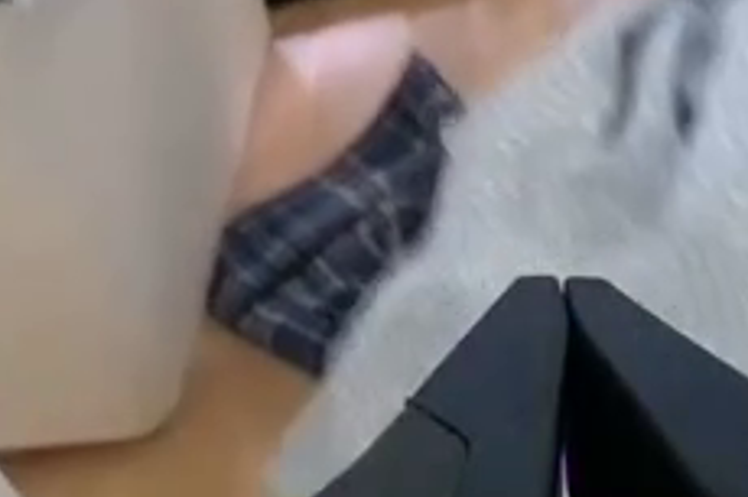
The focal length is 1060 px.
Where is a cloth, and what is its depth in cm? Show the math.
Location: (310, 248)
Edges: (248, 335), (437, 74)
Apparent size = √((437 − 248)² + (335 − 74)²) = 322 px
True size ≈ 15.8 cm
Depth = focal length × true size / apparent size = 1060 × 15.8 / 322 = 52.0 cm
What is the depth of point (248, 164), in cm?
58.0
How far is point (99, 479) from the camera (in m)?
0.441
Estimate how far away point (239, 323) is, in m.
0.478
